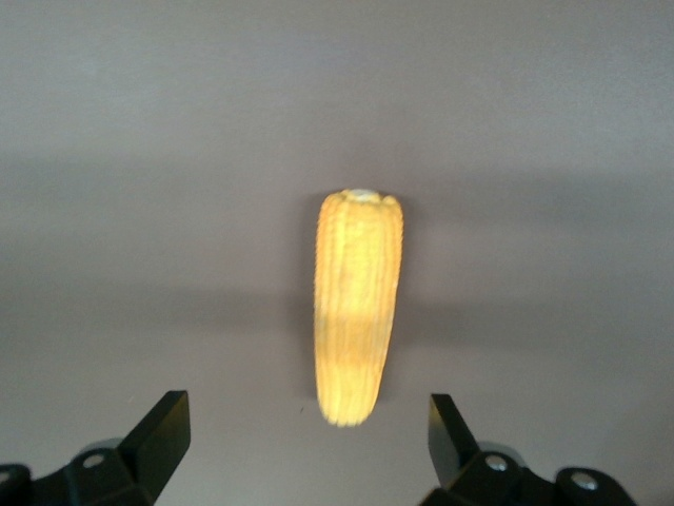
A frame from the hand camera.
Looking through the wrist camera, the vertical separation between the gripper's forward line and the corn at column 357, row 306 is 2.2 centimetres up.
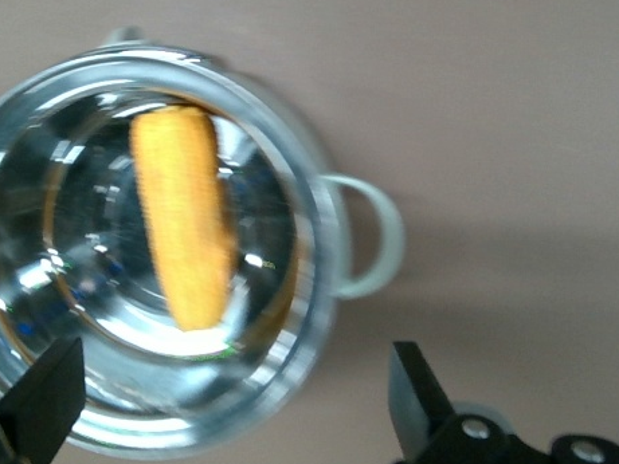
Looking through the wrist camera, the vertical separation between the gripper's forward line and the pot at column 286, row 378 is 7.1 centimetres down.
